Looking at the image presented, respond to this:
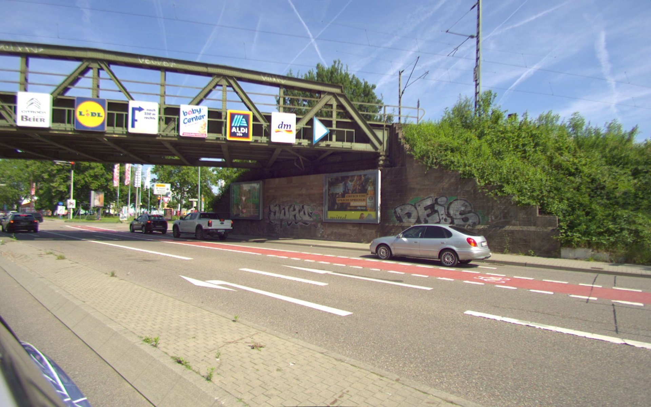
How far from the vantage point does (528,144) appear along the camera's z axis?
17.3m

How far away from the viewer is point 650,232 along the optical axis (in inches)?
459

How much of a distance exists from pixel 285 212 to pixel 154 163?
34.5 feet

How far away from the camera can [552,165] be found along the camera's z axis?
16580 millimetres

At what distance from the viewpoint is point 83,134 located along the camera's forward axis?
1561cm

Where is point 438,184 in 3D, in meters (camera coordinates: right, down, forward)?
(5.67, -0.82, 16.19)

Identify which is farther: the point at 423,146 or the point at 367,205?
the point at 367,205

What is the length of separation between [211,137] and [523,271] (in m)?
14.5

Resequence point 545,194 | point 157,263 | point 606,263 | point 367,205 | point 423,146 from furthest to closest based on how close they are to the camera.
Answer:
point 367,205, point 423,146, point 545,194, point 606,263, point 157,263

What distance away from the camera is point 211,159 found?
2336cm

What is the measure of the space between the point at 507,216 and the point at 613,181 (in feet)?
23.2

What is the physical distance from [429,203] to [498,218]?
3140 mm

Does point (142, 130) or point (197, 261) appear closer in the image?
point (197, 261)

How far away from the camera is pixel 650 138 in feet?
65.7

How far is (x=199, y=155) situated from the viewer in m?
22.1

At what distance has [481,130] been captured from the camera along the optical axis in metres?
18.0

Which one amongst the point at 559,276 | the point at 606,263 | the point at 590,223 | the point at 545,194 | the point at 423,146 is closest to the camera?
the point at 559,276

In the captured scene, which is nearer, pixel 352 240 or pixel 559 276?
pixel 559 276

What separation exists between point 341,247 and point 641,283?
1151cm

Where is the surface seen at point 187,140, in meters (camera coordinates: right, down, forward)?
(-6.54, -2.96, 16.65)

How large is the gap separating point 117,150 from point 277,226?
11082 mm

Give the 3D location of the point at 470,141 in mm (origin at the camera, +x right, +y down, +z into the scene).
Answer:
(7566, -2967, 17112)

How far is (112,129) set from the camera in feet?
56.9
